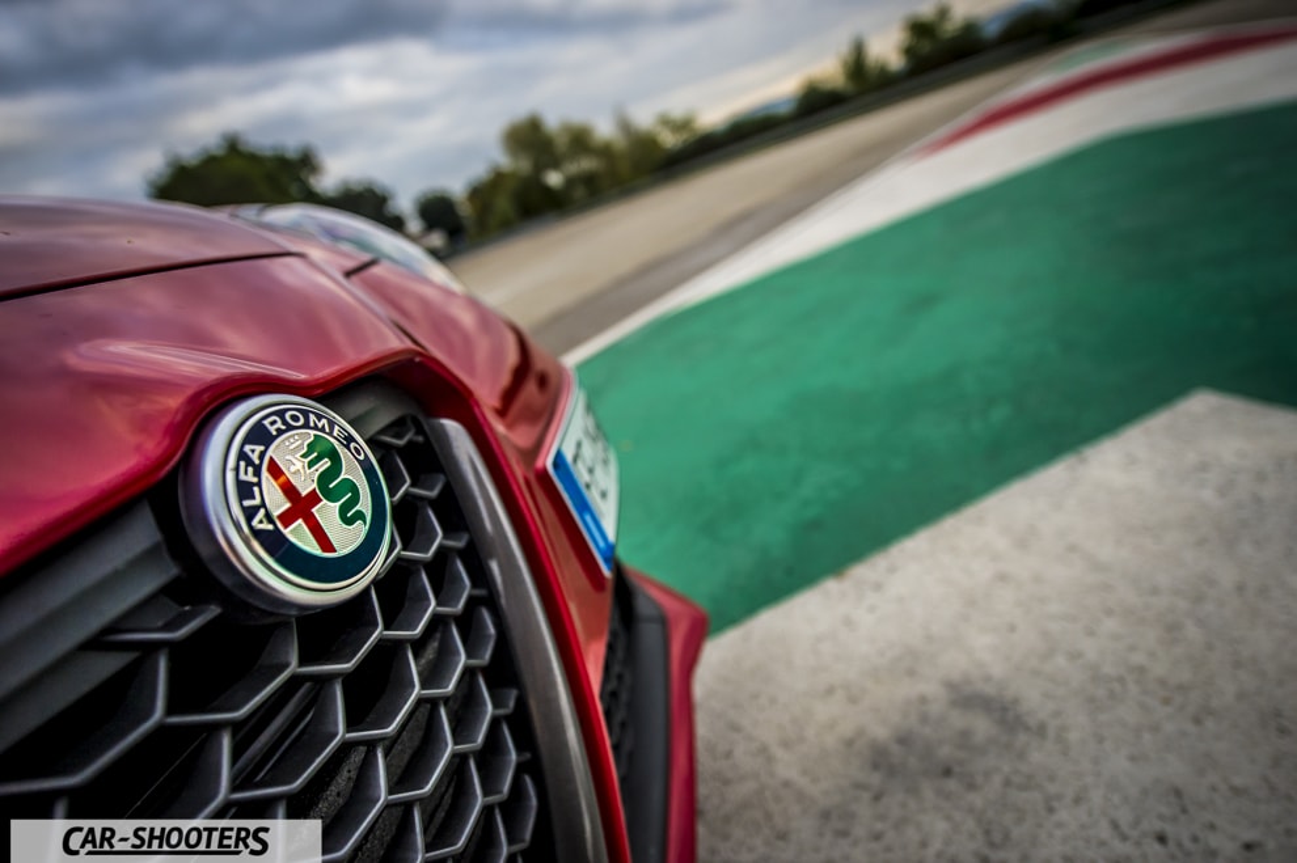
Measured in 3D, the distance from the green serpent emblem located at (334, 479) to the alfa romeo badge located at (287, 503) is 2.0 cm.
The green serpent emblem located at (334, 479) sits 27.5 cm from the camera.
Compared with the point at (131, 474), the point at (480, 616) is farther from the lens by 12.9 cm.
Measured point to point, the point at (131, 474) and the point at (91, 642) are 4.8 cm apart.
